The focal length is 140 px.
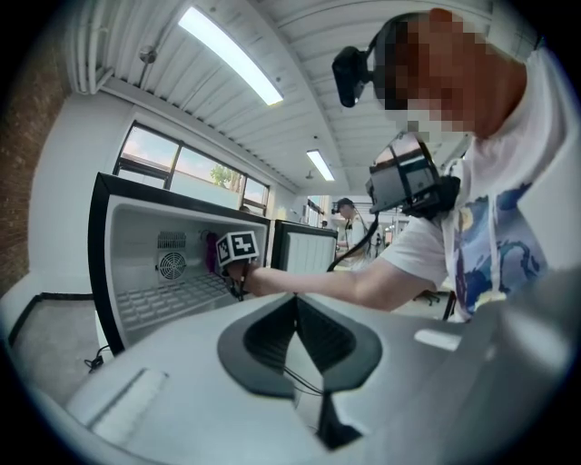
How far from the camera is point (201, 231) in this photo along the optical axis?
1.273 ft

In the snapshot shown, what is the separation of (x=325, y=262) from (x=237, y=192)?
3108mm

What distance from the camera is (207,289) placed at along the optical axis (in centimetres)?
30.3

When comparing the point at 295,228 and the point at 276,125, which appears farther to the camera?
the point at 276,125

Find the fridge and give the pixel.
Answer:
(137, 264)

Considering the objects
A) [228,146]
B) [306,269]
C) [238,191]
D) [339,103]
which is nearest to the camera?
[306,269]

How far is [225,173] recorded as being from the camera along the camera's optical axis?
278.6 centimetres

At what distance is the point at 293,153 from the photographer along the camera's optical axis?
2.633 m

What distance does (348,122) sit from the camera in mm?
1552

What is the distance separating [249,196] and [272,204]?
0.689m

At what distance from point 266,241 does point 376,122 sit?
2183 mm

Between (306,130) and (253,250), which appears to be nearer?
(253,250)

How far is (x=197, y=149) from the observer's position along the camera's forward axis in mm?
2085

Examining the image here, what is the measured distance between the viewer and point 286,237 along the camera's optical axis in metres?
0.394

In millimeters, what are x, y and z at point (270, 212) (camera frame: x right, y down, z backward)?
(-572, -416, -3738)

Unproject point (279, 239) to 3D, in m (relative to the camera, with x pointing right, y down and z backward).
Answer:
(-0.035, 0.035, -0.383)

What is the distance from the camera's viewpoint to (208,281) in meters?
0.346

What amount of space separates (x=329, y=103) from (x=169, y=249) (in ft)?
6.642
